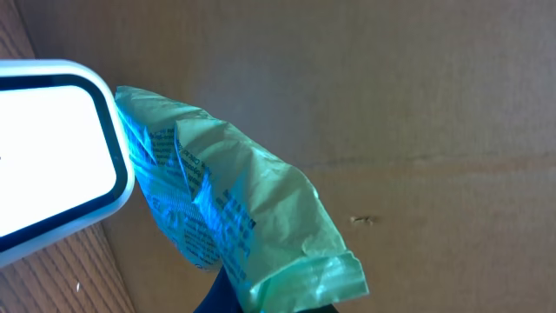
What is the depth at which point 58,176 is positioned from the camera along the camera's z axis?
0.140m

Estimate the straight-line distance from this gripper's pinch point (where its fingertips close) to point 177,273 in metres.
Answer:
0.212

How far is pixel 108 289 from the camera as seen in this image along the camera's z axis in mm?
245

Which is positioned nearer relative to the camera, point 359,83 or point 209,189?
point 209,189

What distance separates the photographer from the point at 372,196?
0.204 metres

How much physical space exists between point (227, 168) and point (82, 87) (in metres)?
0.115

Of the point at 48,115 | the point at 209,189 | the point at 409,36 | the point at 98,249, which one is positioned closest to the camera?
the point at 209,189

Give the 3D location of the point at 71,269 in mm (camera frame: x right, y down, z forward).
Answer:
(-158, 88, 217)

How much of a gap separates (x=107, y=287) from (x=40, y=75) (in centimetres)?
19.3

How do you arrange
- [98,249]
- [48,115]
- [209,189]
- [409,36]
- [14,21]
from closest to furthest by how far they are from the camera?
[209,189] < [48,115] < [409,36] < [14,21] < [98,249]

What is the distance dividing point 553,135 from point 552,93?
0.025 meters

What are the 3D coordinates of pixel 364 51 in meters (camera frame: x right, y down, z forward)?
(0.057, -0.066, 0.178)

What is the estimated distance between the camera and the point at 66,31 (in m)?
0.222

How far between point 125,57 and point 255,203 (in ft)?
0.663

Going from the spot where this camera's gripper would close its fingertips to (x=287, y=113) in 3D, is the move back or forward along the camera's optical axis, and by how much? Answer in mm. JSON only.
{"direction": "forward", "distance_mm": 107}

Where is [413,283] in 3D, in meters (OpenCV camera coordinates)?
(0.107, 0.098, 0.216)

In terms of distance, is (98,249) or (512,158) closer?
(512,158)

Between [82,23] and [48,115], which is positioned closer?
[48,115]

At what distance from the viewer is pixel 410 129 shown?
185 millimetres

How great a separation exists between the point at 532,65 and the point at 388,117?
0.266 ft

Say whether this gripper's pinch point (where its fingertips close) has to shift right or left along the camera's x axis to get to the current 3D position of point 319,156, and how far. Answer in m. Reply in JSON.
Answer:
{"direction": "right", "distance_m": 0.032}

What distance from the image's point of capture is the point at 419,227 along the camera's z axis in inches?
7.95

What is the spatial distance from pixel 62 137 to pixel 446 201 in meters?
0.235

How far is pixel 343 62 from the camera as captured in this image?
0.183 m

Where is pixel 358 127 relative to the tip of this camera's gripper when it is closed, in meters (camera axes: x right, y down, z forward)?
(0.057, -0.054, 0.098)

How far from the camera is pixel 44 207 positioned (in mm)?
134

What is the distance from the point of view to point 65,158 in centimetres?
14.3
